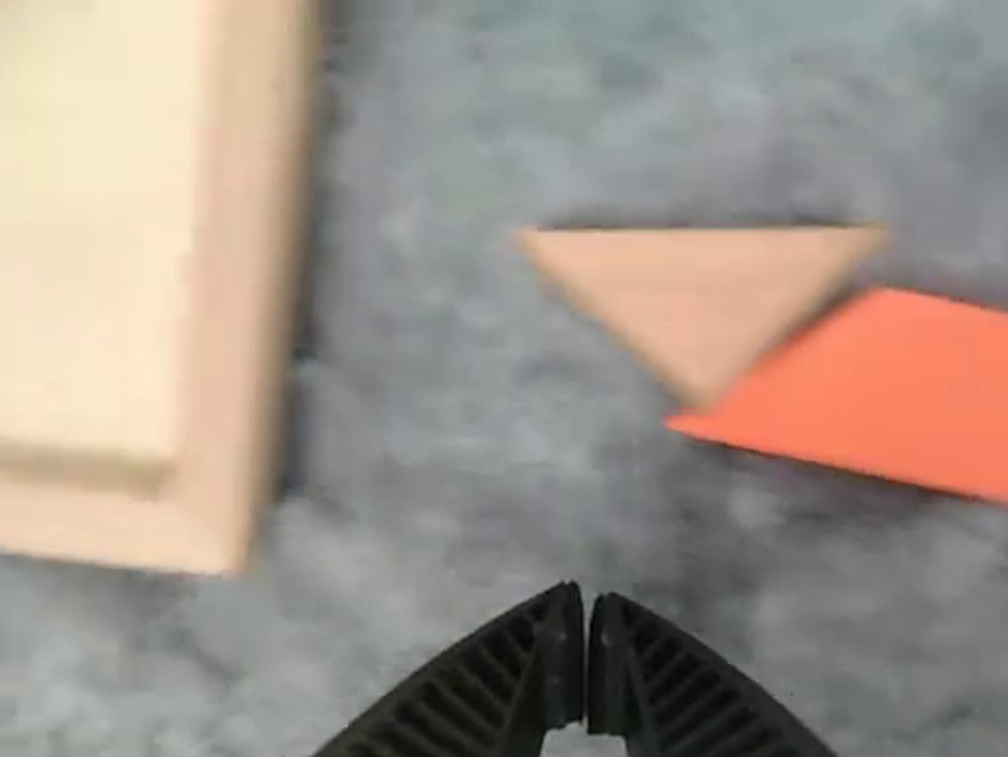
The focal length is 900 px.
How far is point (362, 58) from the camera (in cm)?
12.2
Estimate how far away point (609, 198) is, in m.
0.126
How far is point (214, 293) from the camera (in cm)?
11.9
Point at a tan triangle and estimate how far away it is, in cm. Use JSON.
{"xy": [702, 289], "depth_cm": 11.8}
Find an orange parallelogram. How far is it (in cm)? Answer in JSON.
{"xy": [949, 386], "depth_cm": 12.3}
